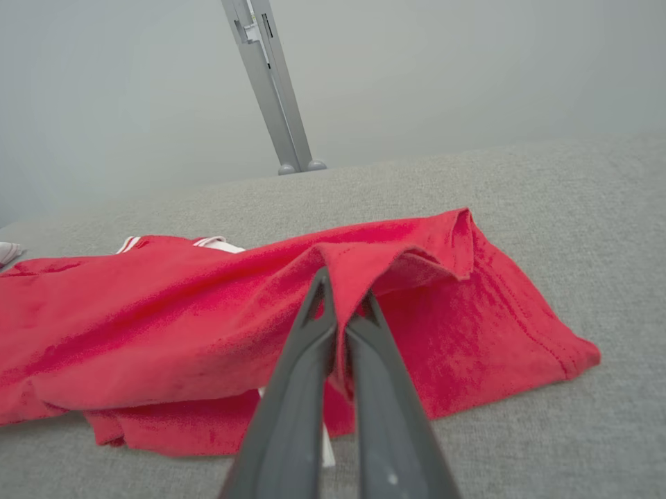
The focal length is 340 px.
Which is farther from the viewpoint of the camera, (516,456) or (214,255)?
(214,255)

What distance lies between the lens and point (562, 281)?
0.636 feet

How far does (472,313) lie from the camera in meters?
0.181

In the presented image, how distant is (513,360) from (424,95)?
0.529 meters

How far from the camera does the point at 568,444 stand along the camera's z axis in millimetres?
138

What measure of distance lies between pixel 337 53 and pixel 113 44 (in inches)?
16.22

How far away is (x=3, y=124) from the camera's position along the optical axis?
2.457ft

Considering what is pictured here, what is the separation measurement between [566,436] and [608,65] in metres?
0.600

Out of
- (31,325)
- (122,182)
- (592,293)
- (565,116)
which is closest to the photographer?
(592,293)

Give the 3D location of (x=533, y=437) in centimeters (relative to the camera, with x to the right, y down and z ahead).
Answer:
(8.4, 7.9, 14.2)

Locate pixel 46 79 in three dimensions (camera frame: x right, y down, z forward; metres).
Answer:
(-0.583, -0.347, 0.659)

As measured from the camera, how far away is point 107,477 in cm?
16.7

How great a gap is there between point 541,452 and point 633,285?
0.357 ft

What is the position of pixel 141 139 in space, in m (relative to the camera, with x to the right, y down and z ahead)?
(-0.415, -0.238, 0.722)

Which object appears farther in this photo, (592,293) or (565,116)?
(565,116)

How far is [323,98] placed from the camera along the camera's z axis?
1.997ft

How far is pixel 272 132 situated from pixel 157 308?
0.528 m

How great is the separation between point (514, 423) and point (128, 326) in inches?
8.73

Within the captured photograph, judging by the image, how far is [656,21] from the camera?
457 mm

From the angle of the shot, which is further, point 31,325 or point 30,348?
point 31,325

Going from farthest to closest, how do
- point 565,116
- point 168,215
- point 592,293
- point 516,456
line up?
point 565,116 > point 168,215 > point 592,293 > point 516,456

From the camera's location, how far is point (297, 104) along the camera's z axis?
62.3 cm

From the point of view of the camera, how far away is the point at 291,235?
28.5cm
